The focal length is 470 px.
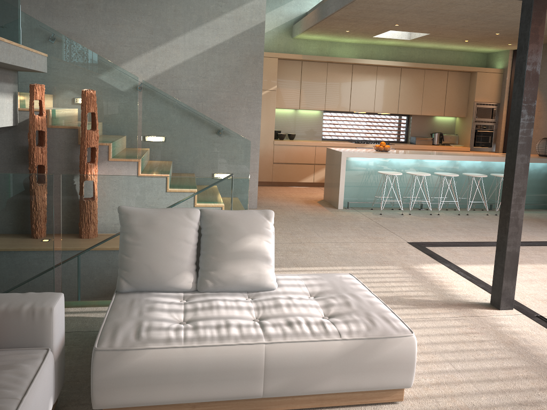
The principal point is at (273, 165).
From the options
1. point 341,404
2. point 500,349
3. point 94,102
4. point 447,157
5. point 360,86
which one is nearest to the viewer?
point 341,404

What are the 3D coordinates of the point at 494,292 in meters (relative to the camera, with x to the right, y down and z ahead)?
(1.79, 1.03, 3.82)

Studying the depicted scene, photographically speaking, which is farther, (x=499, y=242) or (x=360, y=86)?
(x=360, y=86)

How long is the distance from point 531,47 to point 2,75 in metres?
4.69

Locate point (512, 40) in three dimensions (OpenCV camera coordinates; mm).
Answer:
(4316, -2265, 8543)

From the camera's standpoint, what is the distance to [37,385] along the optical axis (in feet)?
6.15

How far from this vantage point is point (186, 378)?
7.19ft

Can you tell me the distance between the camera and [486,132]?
32.7 ft

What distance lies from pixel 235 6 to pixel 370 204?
3708 mm

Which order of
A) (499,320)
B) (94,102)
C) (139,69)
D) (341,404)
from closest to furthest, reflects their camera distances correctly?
(341,404)
(499,320)
(94,102)
(139,69)

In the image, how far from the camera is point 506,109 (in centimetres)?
983

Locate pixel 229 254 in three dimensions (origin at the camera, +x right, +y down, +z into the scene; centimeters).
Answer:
(-26, 54, 283)

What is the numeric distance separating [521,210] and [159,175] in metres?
3.69

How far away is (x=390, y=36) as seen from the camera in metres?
8.97

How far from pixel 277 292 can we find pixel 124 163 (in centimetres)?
309

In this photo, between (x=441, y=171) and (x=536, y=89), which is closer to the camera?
(x=536, y=89)

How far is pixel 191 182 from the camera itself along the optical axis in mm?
3473

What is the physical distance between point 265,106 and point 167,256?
6.50m

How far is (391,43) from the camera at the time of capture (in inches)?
378

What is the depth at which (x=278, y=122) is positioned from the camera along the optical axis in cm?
974

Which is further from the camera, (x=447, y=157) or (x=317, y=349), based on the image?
(x=447, y=157)

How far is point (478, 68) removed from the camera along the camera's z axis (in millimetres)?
9743

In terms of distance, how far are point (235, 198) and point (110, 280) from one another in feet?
3.56
